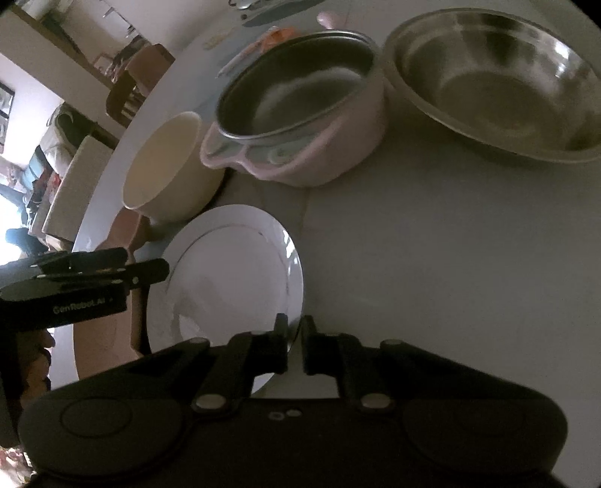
Operator: What's the distance to the white plate at (233,277) from the camera position?
Robot: Around 183 mm.
Operator: From this vantage point, how far off is the spot at (181,27)?
Robot: Around 779 mm.
Operator: Give the depth of the spot at (382,243) relative to the camera.
Robot: Around 176 mm.
Operator: How much more distant from the viewpoint is the spot at (77,159) than the spot at (382,186)?
Robot: Around 1160 mm.
Operator: The spot at (358,196) further away than the spot at (111,98)?
Robot: No.
Operator: the depth at the spot at (299,115)?
Robot: Around 194 mm.
Operator: The white plate at (233,277) to the spot at (382,243), how far?
Robot: Around 101 mm.
Operator: For the log: distance between the spot at (382,186) and the spot at (358,196)?
Robot: Around 19 mm.
